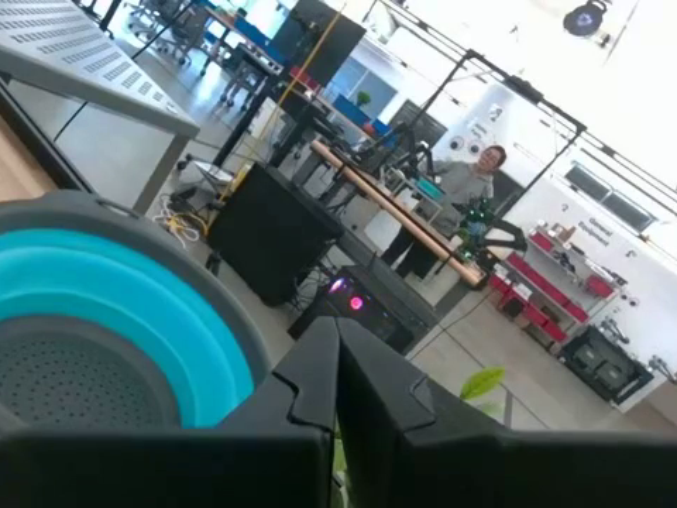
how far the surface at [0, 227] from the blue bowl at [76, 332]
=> 0.09 metres
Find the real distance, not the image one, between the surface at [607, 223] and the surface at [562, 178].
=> 0.57 metres
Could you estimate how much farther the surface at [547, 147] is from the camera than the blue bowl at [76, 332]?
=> 3.36 metres
